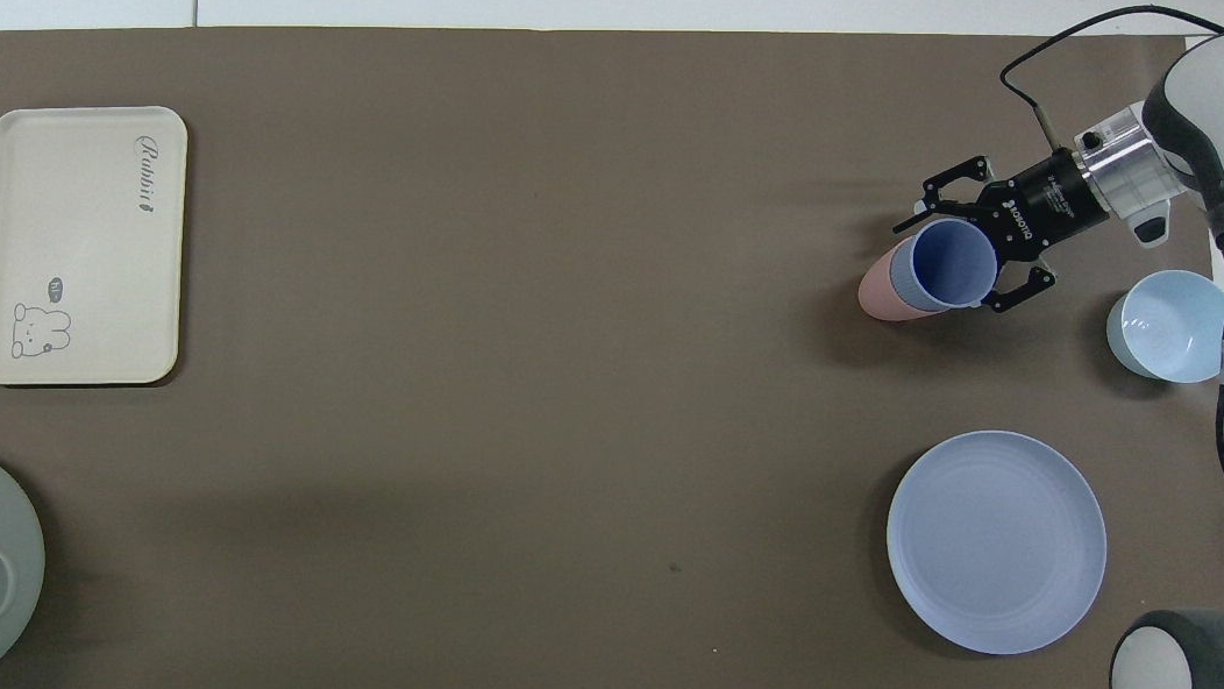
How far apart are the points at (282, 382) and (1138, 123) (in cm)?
82.5
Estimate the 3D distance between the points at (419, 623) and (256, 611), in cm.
17.1
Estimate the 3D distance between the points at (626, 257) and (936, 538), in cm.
44.0
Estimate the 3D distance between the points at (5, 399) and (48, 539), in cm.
15.7
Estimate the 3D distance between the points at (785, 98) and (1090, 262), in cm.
37.8
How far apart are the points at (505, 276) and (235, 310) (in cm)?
29.7
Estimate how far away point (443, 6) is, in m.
0.908
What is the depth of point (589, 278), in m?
0.870
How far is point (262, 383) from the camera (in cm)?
85.3
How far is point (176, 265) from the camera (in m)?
0.857
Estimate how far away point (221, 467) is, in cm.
84.5
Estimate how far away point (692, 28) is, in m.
0.902
